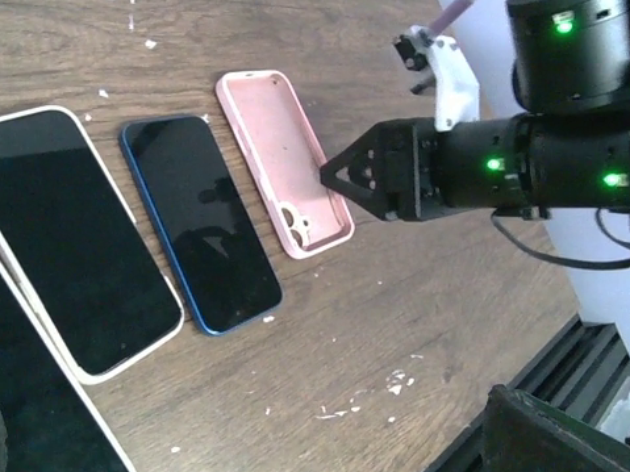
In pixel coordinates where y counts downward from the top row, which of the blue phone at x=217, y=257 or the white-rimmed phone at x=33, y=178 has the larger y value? The blue phone
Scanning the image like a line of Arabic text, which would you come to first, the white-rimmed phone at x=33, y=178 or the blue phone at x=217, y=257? The blue phone
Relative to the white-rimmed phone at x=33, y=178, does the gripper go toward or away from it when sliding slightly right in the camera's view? Away from
